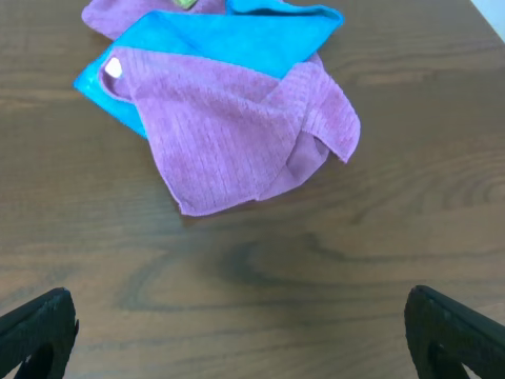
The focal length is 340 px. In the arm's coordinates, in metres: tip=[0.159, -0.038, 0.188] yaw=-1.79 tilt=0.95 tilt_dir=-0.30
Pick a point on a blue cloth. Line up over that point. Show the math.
Blue cloth: at (269, 35)
Spot straight below the gripper: (207, 356)
Gap right in the image ≈ 0.054 m
Gap up in the image ≈ 0.325 m
Image right, in the arm's axes = (cos(yaw), sin(yaw)) = (cos(-1.79), sin(-1.79)) = (-0.217, -0.976)
Image up, in the arm's axes = (-sin(yaw), cos(yaw)) = (0.976, -0.217)
Move = gap right × image right + gap up × image up = 0.054 × (-0.217, -0.976) + 0.325 × (0.976, -0.217) = (0.305, -0.123) m
Target = tip + move = (0.159, -0.038) + (0.305, -0.123) = (0.464, -0.161) m
Length of the move = √(0.305² + (-0.123)²) = 0.329 m
Lined up before moving (within 0.02 m)? 0.329 ≥ 0.02, so no
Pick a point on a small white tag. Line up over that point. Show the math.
Small white tag: at (113, 68)
Spot straight below the gripper: (207, 356)
Gap right in the image ≈ -0.115 m
Gap up in the image ≈ 0.273 m
Image right, in the arm's axes = (cos(yaw), sin(yaw)) = (cos(-1.79), sin(-1.79)) = (-0.217, -0.976)
Image up, in the arm's axes = (-sin(yaw), cos(yaw)) = (0.976, -0.217)
Move = gap right × image right + gap up × image up = -0.115 × (-0.217, -0.976) + 0.273 × (0.976, -0.217) = (0.291, 0.053) m
Target = tip + move = (0.159, -0.038) + (0.291, 0.053) = (0.450, 0.015) m
Length of the move = √(0.291² + 0.053²) = 0.296 m
Lined up before moving (within 0.02 m)? 0.296 ≥ 0.02, so no
